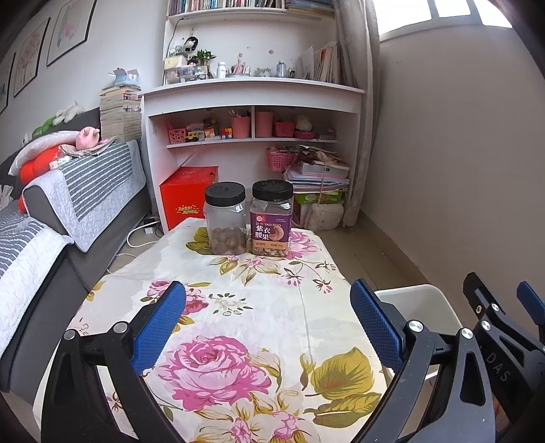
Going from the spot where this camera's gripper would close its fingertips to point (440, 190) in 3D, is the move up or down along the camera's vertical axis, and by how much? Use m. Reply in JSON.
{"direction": "up", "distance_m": 0.162}

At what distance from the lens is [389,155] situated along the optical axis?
2.791 feet

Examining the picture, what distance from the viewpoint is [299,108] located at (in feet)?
3.731

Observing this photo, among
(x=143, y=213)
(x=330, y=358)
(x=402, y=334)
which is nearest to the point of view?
(x=402, y=334)

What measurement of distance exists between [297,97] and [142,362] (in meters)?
0.953

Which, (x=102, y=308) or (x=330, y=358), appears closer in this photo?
(x=330, y=358)

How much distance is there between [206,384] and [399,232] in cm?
93.5

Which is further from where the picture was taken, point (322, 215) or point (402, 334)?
point (322, 215)

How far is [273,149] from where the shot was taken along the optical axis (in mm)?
1243

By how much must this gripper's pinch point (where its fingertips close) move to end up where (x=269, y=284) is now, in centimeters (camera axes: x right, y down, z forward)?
(0.3, 9.0, 30.0)

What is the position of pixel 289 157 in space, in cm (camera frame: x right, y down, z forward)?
(11.6, -38.3, 113.9)

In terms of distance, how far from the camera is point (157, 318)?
0.250ft

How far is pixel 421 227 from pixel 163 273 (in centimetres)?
91.2

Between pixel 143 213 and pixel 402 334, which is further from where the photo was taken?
pixel 143 213

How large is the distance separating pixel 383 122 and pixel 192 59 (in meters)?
1.137

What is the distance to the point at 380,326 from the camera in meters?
0.069

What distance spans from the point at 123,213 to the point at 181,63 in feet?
2.813

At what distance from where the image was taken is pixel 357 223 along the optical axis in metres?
1.150

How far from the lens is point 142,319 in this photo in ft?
0.228

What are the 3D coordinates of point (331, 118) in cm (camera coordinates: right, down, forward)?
(38.5, -65.2, 112.8)

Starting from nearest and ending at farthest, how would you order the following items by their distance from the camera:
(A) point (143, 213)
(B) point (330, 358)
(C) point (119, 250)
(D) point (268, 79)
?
(B) point (330, 358), (D) point (268, 79), (C) point (119, 250), (A) point (143, 213)

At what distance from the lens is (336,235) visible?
3.503ft

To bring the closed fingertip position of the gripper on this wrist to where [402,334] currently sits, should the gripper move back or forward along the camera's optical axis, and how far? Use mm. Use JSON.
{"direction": "back", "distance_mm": 71}

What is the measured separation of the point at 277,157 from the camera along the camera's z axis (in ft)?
3.778

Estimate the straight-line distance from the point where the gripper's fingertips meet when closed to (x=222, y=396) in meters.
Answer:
0.241

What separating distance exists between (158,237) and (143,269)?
0.634m

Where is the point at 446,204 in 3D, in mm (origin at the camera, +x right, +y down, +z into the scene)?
(631, -74, 543)
